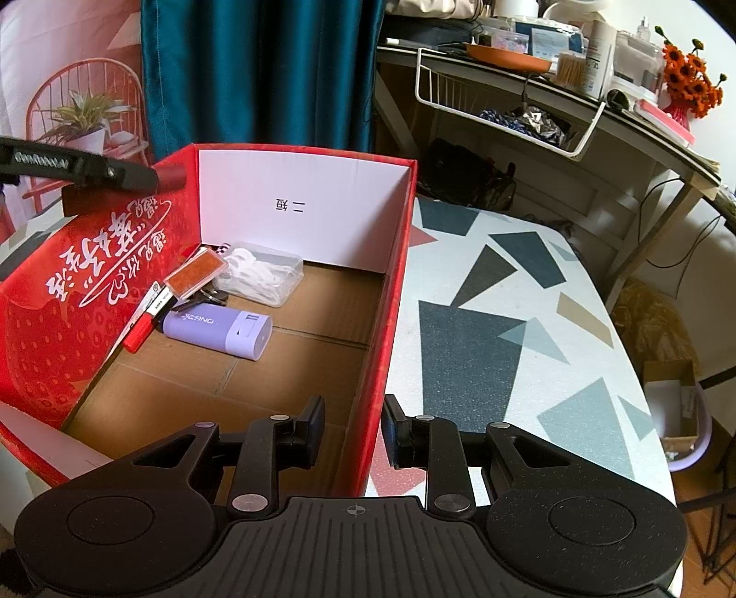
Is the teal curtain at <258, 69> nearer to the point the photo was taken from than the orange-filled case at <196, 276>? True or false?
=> false
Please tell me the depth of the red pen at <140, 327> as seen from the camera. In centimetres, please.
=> Approximately 25.3 centimetres.
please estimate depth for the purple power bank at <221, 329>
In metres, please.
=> It's about 0.251 metres away.
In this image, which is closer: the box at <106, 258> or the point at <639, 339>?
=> The box at <106, 258>, it seems.
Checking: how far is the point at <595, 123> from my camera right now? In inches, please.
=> Roughly 13.7 inches from the viewpoint.
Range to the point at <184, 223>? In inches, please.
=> 12.3 inches from the camera.
